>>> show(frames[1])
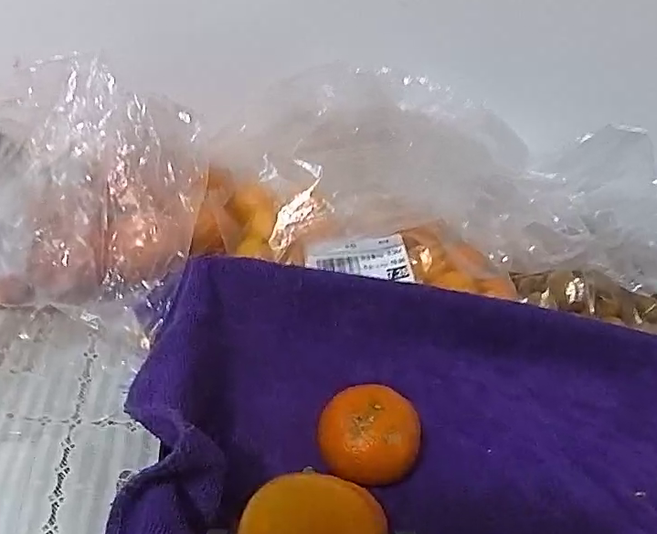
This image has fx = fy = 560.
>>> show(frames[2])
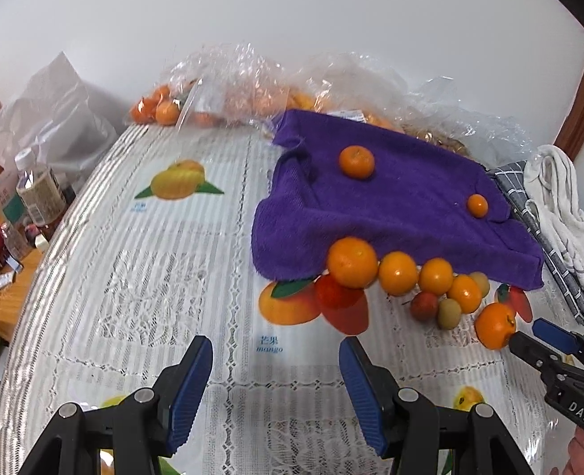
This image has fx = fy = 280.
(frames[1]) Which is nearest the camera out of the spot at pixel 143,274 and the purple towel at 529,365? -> spot at pixel 143,274
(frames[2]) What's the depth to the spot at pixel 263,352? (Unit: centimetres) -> 16.3
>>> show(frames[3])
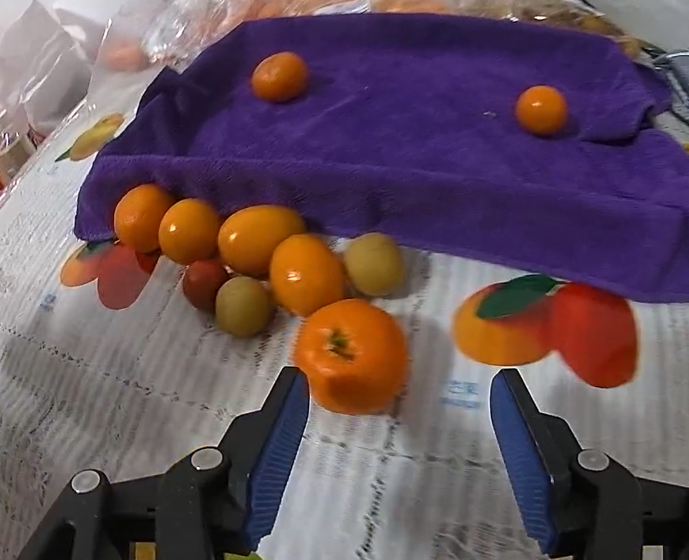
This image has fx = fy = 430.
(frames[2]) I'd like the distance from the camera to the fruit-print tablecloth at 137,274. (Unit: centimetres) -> 18.2
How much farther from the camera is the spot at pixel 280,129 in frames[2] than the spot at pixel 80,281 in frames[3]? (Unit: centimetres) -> 7.1
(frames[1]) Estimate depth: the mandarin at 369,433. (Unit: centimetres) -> 20.3
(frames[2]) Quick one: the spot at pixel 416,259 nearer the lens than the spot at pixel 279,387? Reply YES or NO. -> NO.
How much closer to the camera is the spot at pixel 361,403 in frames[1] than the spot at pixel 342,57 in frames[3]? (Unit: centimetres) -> 11.0
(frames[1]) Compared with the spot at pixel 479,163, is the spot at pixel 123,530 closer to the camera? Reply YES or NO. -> YES.
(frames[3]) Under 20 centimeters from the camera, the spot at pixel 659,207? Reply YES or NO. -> YES.
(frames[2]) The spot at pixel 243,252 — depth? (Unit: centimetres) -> 21.3
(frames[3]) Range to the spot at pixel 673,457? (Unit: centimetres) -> 11.8
